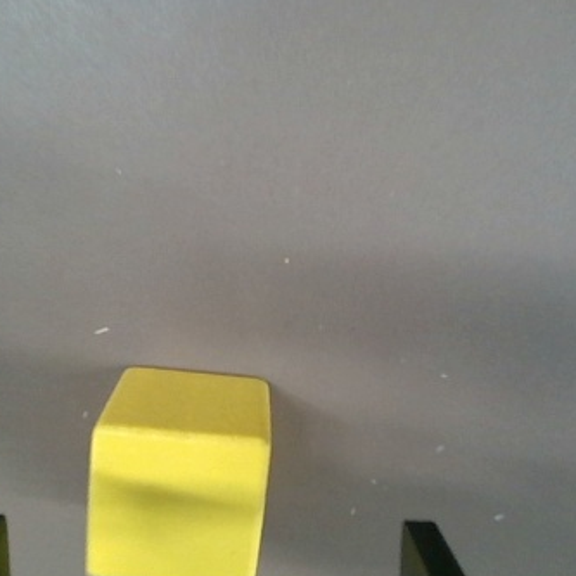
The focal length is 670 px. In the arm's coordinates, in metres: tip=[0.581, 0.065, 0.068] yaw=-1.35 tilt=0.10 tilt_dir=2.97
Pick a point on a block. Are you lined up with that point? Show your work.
Block: pixel (179, 480)
Spot straight below the gripper: (218, 489)
Error right in the picture ≈ -0.012 m
Error up in the picture ≈ 0.003 m
Picture right, in the arm's axes = (cos(yaw), sin(yaw)) = (cos(-1.35), sin(-1.35)) = (0.219, -0.976)
Picture up, in the arm's axes = (-sin(yaw), cos(yaw)) = (0.976, 0.219)
Move = error right · picture right + error up · picture up = -0.012 · (0.219, -0.976) + 0.003 · (0.976, 0.219) = (0.000, 0.012) m
Target = tip + move = (0.581, 0.065) + (0.000, 0.012) = (0.581, 0.077) m
Length of the move = √(0.000² + 0.012²) = 0.012 m
Lined up (within 0.02 m)? 0.012 < 0.02, so yes
